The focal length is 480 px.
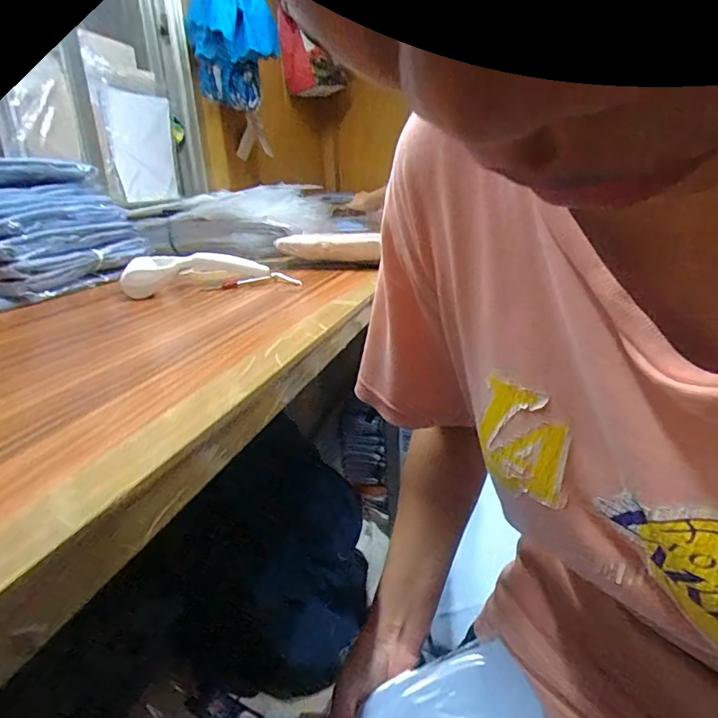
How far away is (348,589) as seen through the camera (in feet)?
2.853

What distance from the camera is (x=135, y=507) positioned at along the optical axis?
0.212m

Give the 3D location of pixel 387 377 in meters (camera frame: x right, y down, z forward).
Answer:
(0.023, 0.015, 0.383)

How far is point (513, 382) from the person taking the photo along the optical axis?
0.254 metres

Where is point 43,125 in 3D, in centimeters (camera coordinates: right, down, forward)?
(-58.6, -43.4, 89.6)

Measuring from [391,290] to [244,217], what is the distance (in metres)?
0.617

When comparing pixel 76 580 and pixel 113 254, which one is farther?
pixel 113 254

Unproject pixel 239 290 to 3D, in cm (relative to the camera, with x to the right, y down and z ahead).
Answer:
(-15.9, -9.2, 64.1)

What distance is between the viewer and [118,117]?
115.9 centimetres

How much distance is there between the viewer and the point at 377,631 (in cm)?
42.1

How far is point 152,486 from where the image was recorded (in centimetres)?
22.0

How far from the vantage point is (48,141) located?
925mm

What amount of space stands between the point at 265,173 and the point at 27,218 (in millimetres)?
1031

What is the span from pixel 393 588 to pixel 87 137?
3.647 feet

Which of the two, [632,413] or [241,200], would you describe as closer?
[632,413]

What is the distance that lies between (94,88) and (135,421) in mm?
982

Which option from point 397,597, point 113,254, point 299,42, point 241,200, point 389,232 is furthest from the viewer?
point 299,42

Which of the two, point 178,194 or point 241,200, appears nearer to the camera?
point 241,200

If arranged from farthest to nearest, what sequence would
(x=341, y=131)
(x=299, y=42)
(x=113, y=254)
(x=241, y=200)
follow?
(x=341, y=131)
(x=299, y=42)
(x=241, y=200)
(x=113, y=254)

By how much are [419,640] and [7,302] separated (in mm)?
601

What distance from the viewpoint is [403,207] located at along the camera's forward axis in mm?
288

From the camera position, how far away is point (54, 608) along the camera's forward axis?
17.4cm

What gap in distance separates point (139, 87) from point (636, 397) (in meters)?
1.433
